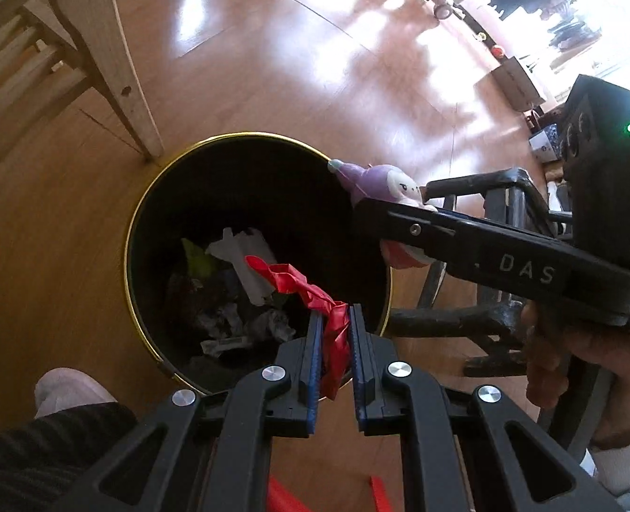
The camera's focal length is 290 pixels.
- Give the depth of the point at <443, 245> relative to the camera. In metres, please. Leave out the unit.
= 0.124
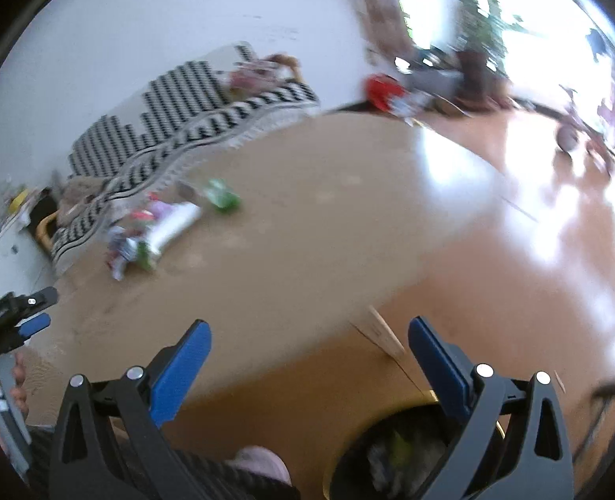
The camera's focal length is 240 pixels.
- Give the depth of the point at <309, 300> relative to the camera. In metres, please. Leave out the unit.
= 0.182
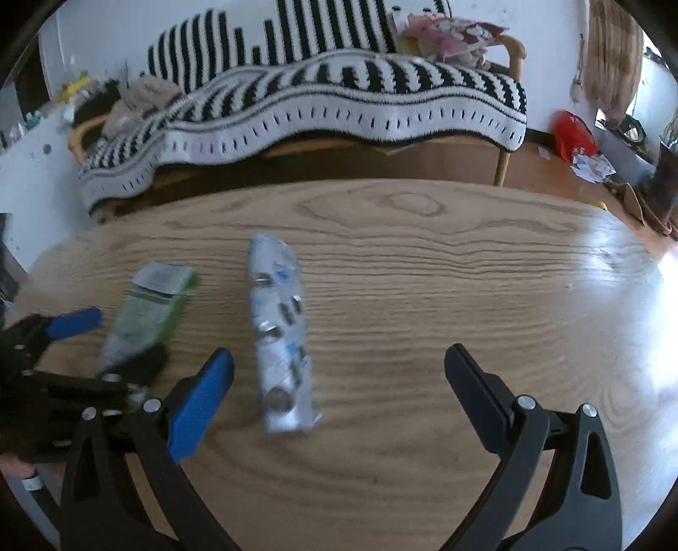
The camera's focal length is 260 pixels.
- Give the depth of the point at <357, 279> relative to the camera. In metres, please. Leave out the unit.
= 0.154
